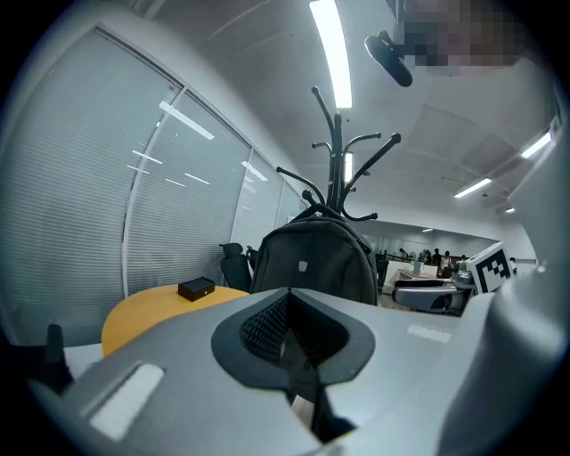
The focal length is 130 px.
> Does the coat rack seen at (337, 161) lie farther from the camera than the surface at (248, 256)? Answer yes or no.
No.
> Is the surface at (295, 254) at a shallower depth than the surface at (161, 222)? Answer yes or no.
Yes.
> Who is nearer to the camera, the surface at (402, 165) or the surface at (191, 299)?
The surface at (191, 299).
